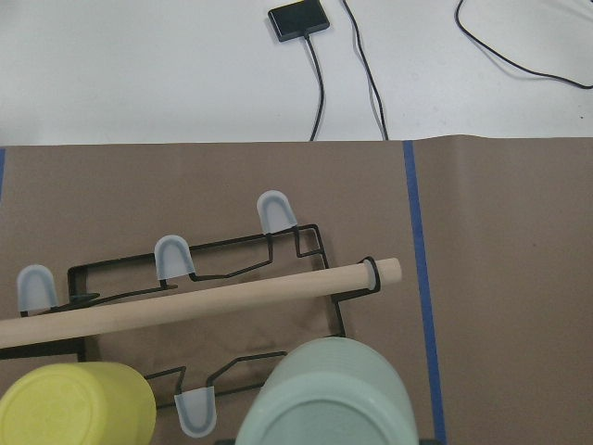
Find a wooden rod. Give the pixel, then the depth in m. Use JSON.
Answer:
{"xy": [186, 307], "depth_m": 0.221}

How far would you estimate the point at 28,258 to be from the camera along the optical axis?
39.3 cm

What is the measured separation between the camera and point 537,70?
0.602 m

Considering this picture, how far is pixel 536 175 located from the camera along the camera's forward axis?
448 millimetres

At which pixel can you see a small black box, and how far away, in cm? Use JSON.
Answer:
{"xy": [298, 20], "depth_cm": 57.8}

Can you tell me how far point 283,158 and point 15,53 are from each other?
39.4 centimetres

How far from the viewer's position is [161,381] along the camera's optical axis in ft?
1.231

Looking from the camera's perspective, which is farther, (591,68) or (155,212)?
(591,68)

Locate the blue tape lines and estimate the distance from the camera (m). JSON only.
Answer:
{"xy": [422, 279], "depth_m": 0.417}

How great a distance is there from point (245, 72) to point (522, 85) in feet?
1.250

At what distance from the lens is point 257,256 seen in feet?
1.347

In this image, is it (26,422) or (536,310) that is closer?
(26,422)

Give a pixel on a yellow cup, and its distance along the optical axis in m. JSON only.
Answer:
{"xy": [75, 408], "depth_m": 0.223}

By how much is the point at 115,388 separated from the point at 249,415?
15.0cm

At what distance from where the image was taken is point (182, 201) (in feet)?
1.365

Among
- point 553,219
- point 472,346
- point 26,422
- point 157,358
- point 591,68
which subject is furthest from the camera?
point 591,68

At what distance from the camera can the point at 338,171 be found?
1.424 ft

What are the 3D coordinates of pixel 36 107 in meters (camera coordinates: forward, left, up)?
(0.532, 0.323, 0.146)

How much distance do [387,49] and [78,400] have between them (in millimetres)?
549

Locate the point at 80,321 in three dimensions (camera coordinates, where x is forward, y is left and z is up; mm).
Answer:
(216, 109, -49)

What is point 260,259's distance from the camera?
411mm
